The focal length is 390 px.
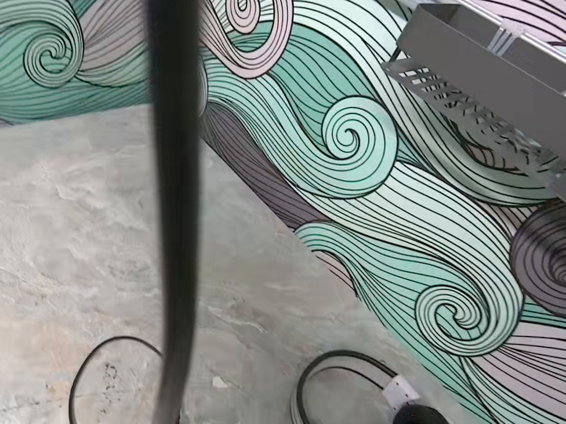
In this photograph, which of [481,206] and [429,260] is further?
[429,260]

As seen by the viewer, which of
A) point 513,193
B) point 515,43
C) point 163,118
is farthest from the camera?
point 513,193

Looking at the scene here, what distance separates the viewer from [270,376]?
0.527 meters

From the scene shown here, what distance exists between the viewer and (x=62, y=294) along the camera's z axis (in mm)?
466

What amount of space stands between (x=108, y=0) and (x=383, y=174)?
0.564 meters

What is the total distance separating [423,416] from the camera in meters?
0.499

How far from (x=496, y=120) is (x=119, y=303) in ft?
1.506

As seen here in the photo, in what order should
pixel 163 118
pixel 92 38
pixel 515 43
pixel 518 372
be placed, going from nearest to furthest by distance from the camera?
pixel 163 118 < pixel 515 43 < pixel 518 372 < pixel 92 38

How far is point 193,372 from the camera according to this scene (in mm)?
480

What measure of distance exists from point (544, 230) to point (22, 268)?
0.667 meters

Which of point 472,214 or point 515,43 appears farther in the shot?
point 472,214

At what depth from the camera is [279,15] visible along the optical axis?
0.708 m

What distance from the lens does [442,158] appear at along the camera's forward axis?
0.614 metres

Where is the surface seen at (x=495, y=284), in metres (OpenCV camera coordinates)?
(0.280, 0.097, 0.609)

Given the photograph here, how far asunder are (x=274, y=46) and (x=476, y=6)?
315mm

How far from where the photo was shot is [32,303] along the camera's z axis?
1.440 feet

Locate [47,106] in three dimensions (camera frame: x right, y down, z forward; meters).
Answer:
(-0.471, -0.202, 0.724)

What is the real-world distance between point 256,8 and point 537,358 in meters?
0.662

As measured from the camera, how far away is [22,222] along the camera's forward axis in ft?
1.680

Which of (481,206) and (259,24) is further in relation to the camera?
(259,24)

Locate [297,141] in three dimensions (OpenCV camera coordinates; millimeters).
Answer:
(19, -117, 747)

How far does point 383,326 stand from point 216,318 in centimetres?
29.2

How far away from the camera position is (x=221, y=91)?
82.6cm
